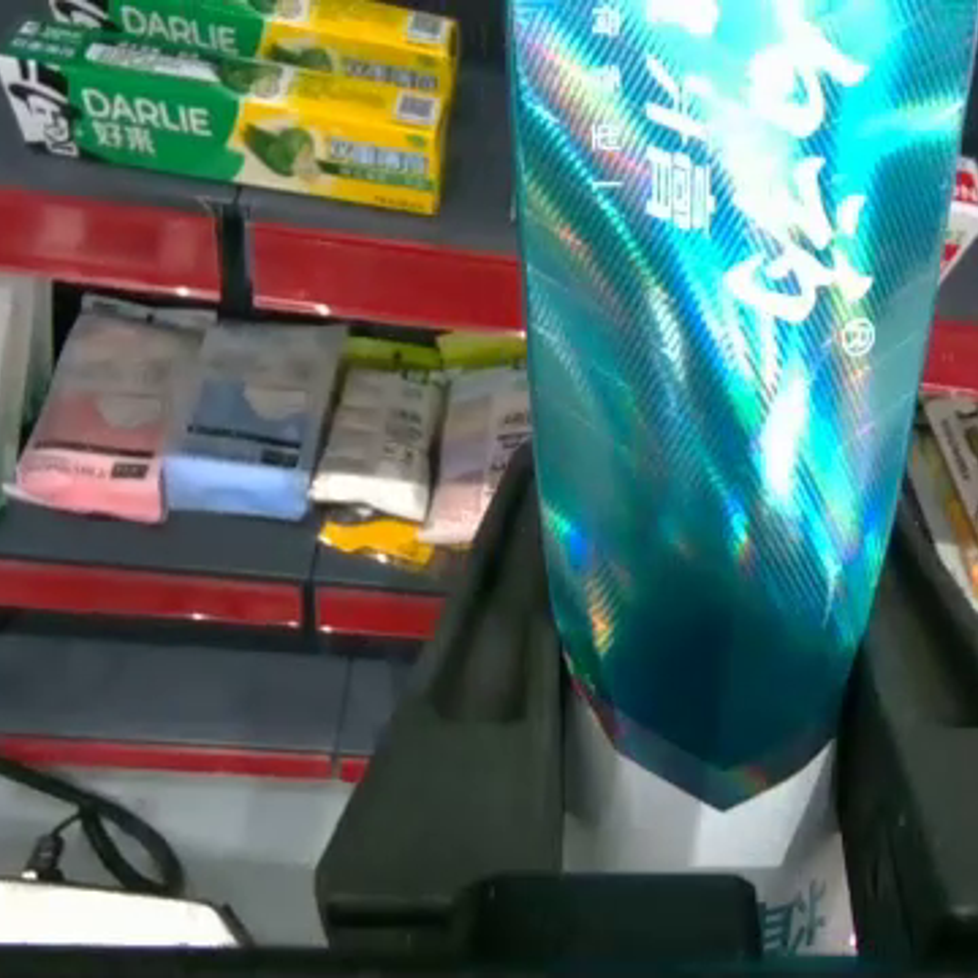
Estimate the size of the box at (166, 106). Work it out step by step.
Physical size ≈ 18.9 cm
Edges: (0, 80), (440, 150)
Size in pixels = sqrt((440 - 0)^2 + (150 - 80)^2) = 446 px
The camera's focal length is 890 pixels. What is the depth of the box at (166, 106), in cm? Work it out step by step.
Distance = focal length * physical size / size in pixels = 890 * 18.9 / 446 = 37.7 cm
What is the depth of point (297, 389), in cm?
82.9
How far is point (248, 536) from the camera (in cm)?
79.3
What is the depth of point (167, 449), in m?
0.77
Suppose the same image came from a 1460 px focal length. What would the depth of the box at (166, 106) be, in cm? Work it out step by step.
Distance = focal length * physical size / size in pixels = 1460 * 18.9 / 446 = 61.9 cm
